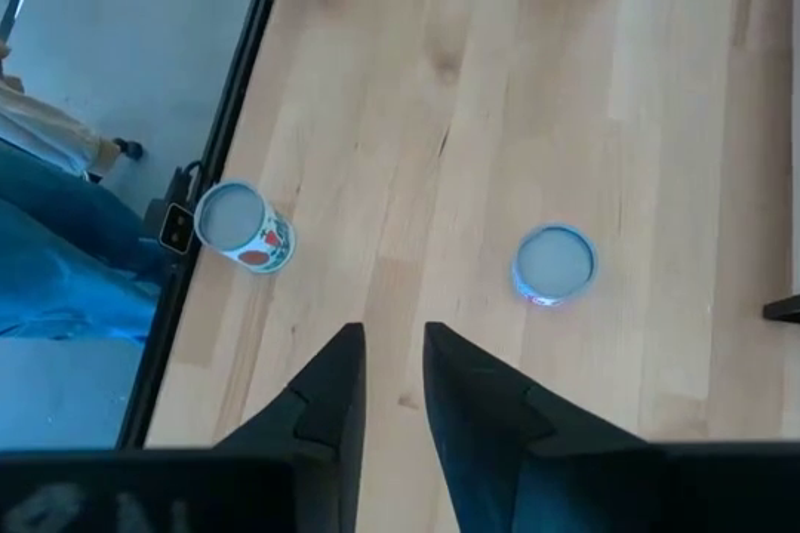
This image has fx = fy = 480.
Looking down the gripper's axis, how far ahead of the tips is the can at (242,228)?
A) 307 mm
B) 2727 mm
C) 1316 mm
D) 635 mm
A

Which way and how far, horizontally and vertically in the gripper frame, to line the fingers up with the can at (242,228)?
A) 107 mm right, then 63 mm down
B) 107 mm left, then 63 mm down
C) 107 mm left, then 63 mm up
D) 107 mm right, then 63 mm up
B

